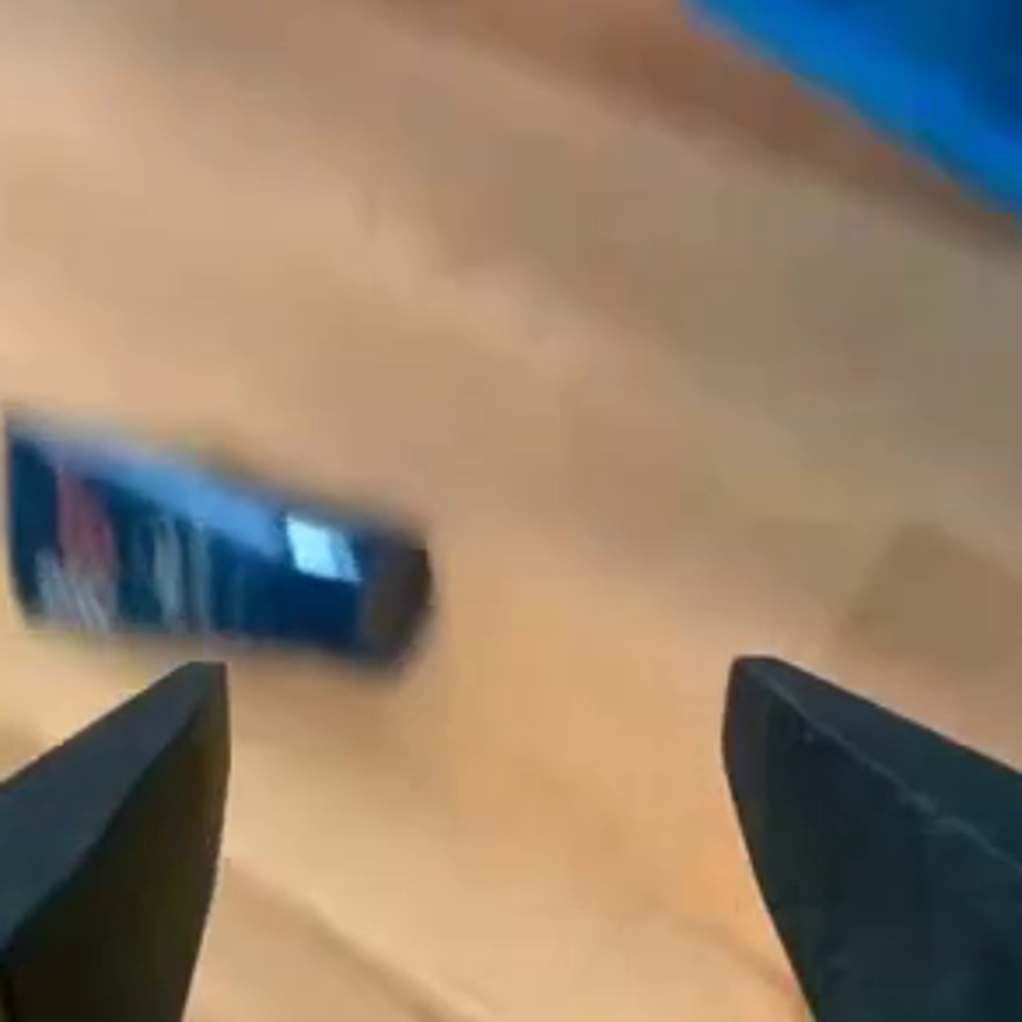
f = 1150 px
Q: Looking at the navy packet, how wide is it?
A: 3.5 centimetres
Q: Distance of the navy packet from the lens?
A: 22.6 centimetres
